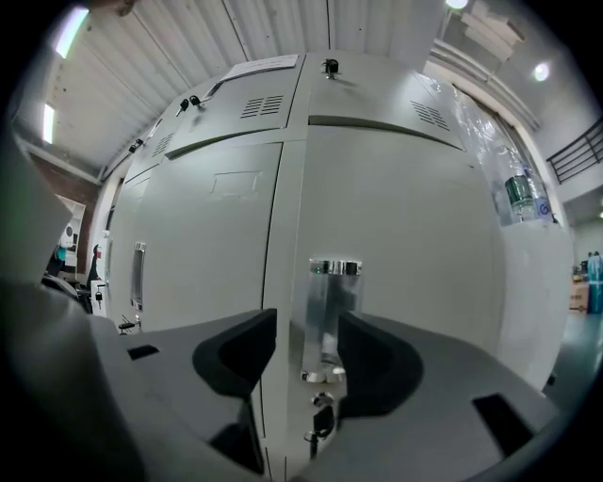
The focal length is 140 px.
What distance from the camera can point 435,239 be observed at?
0.379 feet

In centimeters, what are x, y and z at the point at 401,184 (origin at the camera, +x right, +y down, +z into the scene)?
(10.7, -6.2, 13.1)

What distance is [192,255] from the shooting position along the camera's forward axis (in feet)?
0.477

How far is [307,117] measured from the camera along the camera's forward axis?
0.551ft

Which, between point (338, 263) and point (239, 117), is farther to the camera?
point (239, 117)

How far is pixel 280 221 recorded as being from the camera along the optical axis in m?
0.143

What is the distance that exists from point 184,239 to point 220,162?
11.6 centimetres

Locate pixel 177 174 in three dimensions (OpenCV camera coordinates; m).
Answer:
(-0.206, -0.109, 0.175)

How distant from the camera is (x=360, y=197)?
0.437ft

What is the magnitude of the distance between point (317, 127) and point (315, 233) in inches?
5.83

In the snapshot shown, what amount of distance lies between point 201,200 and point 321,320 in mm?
198

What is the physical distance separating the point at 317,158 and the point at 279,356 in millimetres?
216

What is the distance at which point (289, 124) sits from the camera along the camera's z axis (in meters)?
0.169

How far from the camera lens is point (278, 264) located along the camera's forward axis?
0.444 ft

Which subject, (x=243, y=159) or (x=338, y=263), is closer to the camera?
(x=338, y=263)

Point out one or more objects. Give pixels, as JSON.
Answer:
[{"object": "key", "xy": [320, 419]}]

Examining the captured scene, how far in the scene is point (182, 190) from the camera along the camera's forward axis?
166 mm

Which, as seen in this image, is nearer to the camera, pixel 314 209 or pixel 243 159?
pixel 314 209
